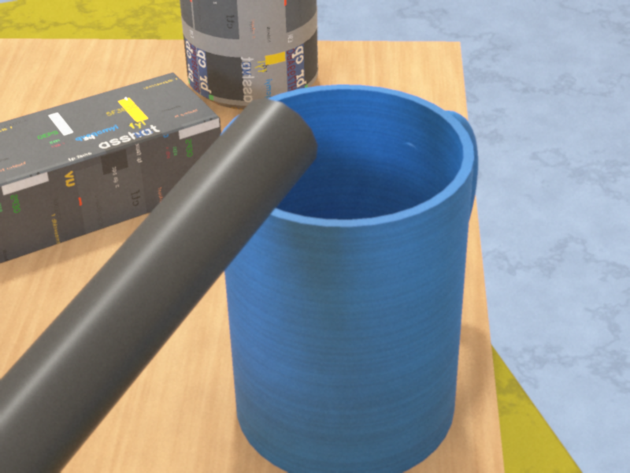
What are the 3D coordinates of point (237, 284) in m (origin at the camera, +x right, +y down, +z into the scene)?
(-0.023, 0.014, 0.342)

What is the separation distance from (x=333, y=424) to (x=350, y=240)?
0.072 metres

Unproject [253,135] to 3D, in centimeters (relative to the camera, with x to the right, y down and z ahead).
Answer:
(-1.4, -2.4, 27.2)

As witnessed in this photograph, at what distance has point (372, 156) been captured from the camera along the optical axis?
14.92 inches

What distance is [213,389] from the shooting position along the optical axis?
40.6 cm

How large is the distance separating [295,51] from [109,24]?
0.469ft

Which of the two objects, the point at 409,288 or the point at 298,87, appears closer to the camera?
the point at 409,288

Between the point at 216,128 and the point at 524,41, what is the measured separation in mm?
1797

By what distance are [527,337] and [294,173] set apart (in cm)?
129.6

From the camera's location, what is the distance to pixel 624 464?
1352 mm

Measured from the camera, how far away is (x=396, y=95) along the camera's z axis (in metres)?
0.362

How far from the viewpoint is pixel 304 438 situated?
36.1 cm

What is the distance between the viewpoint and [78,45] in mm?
614

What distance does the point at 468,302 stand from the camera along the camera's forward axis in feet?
1.445

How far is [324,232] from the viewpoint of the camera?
30.9cm

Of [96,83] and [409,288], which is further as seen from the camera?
[96,83]

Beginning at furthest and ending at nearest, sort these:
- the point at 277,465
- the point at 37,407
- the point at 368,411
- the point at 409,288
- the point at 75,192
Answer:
the point at 75,192 → the point at 277,465 → the point at 368,411 → the point at 409,288 → the point at 37,407
